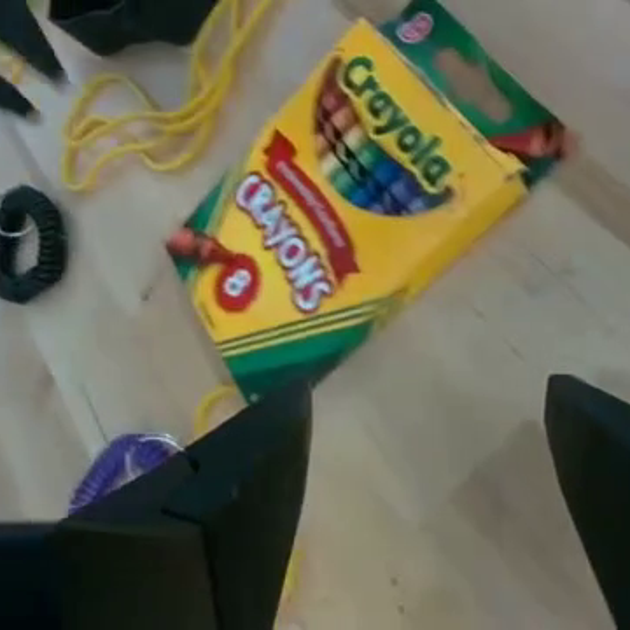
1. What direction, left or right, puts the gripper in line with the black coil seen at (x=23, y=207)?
left
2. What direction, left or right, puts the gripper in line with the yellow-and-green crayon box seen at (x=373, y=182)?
left
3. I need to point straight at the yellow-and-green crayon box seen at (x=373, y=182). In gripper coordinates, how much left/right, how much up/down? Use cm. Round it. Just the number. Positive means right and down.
-1, -3
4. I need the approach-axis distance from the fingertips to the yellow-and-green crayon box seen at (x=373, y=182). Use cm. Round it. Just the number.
6
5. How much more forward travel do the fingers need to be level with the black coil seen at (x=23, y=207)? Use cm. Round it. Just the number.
14
